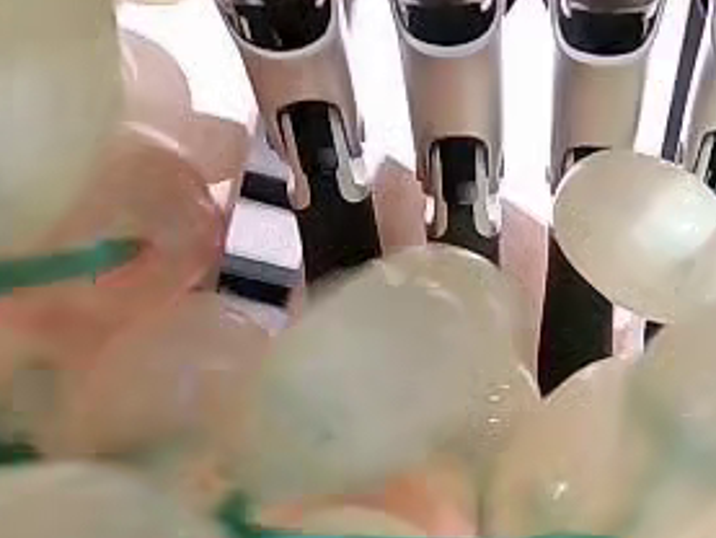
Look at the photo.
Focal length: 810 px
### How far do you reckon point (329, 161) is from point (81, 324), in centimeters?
4.9 centimeters

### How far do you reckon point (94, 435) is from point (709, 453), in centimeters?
6.4 centimeters

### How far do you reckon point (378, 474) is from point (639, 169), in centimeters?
5.8 centimeters

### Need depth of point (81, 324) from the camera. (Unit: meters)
0.102 meters

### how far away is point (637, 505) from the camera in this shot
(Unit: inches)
3.2 inches

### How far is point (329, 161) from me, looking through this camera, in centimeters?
13.5 centimeters

